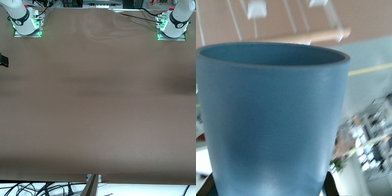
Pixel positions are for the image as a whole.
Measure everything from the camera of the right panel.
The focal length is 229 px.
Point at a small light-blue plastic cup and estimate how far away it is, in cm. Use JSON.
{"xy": [271, 139], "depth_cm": 9.8}
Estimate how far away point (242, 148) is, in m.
0.10
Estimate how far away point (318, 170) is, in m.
0.12
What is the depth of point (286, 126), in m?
0.10
